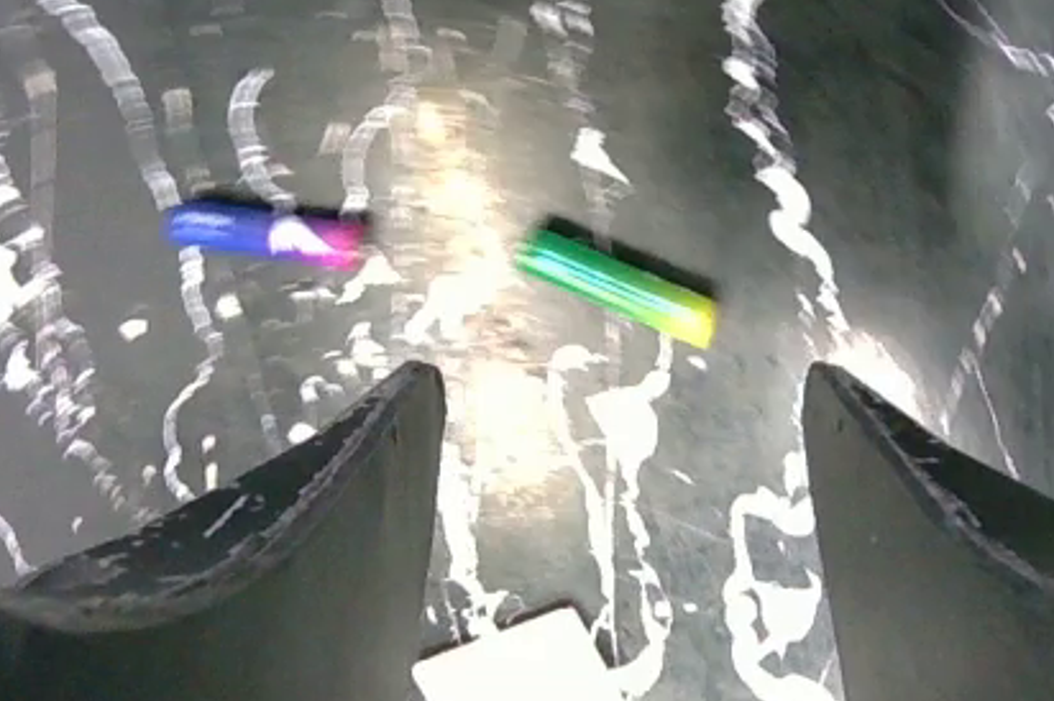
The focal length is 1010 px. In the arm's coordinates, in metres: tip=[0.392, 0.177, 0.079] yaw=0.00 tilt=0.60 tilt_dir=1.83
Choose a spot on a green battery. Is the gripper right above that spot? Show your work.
Green battery: pixel (676, 313)
Where the gripper would land: (687, 257)
Offset right in the picture ≈ -0.001 m
Offset up in the picture ≈ -0.010 m
Picture right, in the arm's axes = (cos(yaw), sin(yaw)) = (cos(0.00), sin(0.00)) = (1.000, 0.000)
Picture up, in the arm's axes = (-sin(yaw), cos(yaw)) = (0.000, 1.000)
Move = offset right × picture right + offset up × picture up = -0.001 × (1.000, 0.000) + (-0.010) × (0.000, 1.000) = (-0.001, -0.010) m
Target = tip + move = (0.392, 0.177) + (-0.001, -0.010) = (0.391, 0.167) m
Distance to move = √((-0.001)² + (-0.010)²) = 0.010 m
Lined up (within 0.02 m)? 0.010 < 0.02, so yes
